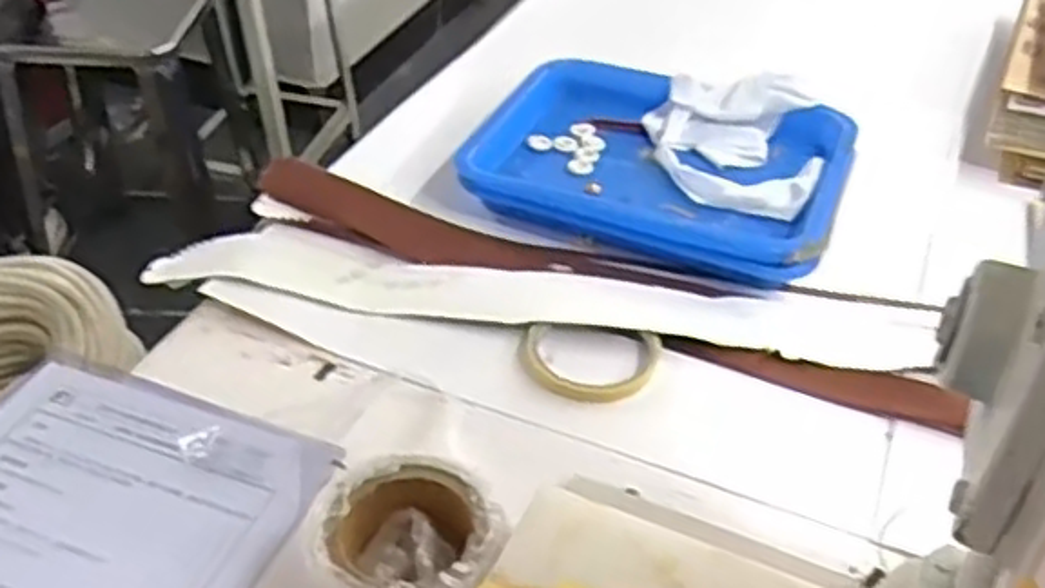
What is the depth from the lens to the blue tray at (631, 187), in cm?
82.1
